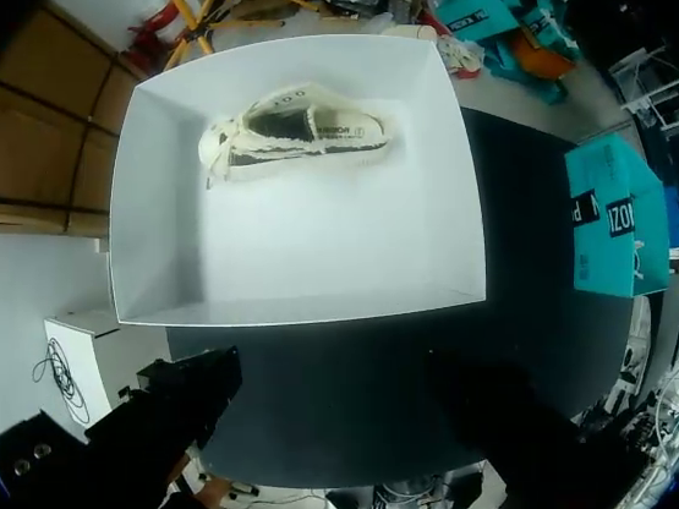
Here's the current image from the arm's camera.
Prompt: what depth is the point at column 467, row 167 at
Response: From the lens, the point at column 467, row 167 is about 0.22m away.

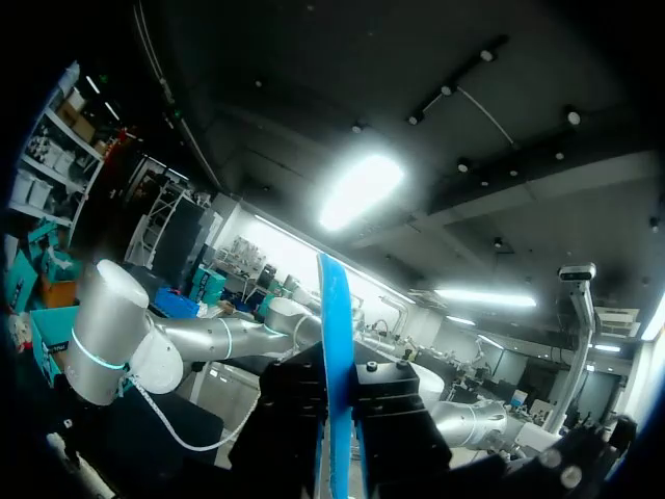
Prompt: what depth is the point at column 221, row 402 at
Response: From the lens, the point at column 221, row 402 is about 1.27m away.

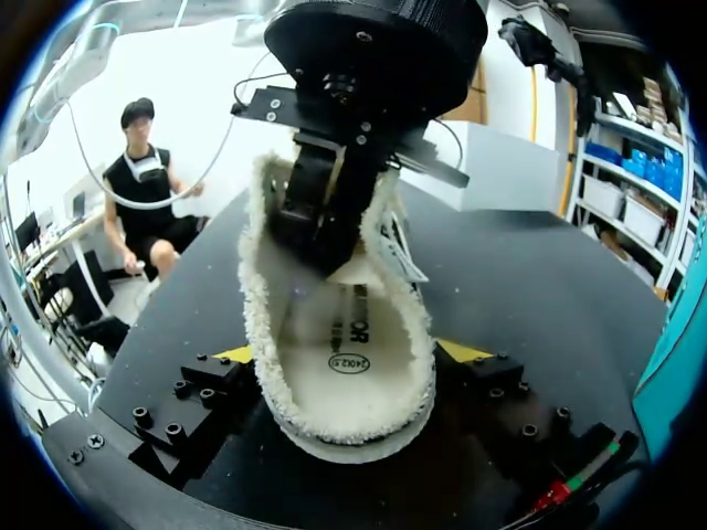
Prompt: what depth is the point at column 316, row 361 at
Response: From the lens, the point at column 316, row 361 is about 0.09m away.

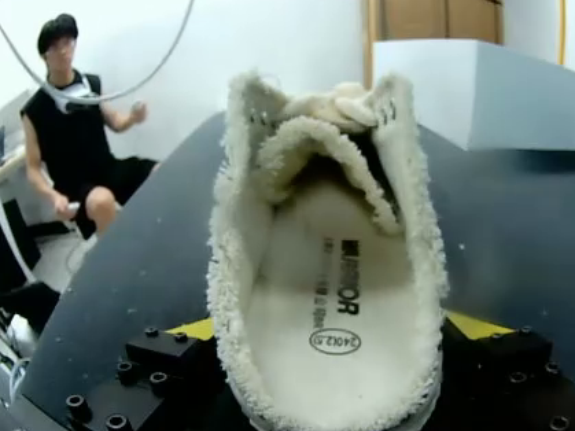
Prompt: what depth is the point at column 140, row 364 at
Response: From the lens, the point at column 140, row 364 is about 0.07m away.

